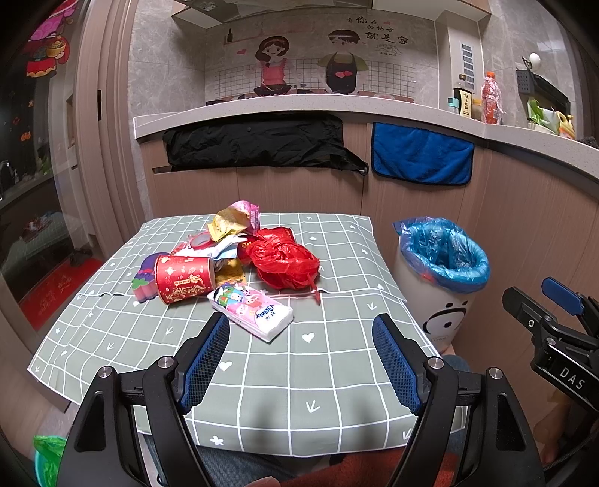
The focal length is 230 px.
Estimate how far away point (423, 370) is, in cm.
6.8
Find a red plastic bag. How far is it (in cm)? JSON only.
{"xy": [283, 262], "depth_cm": 30.4}
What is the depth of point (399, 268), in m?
0.48
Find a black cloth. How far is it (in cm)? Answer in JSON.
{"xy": [304, 139], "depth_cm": 66.0}
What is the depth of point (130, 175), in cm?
76.5
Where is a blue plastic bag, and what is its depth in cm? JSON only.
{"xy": [435, 247], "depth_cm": 51.5}
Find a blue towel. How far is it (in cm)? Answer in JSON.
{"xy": [412, 154], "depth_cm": 60.1}
